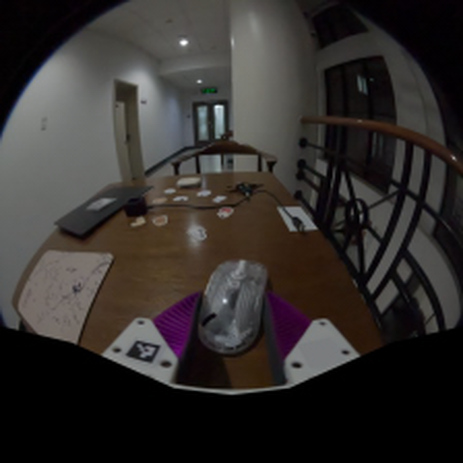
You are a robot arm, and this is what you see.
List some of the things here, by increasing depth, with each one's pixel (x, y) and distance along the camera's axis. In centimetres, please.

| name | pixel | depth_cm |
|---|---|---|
| white sticker | [197, 232] | 33.0 |
| black cable | [296, 222] | 34.5 |
| white sticker | [137, 222] | 36.9 |
| white sticker | [162, 220] | 37.3 |
| black laptop | [85, 218] | 37.5 |
| white paper | [296, 211] | 39.5 |
| white sticker | [224, 211] | 39.9 |
| white paper | [102, 203] | 44.9 |
| wooden chair | [220, 147] | 123.9 |

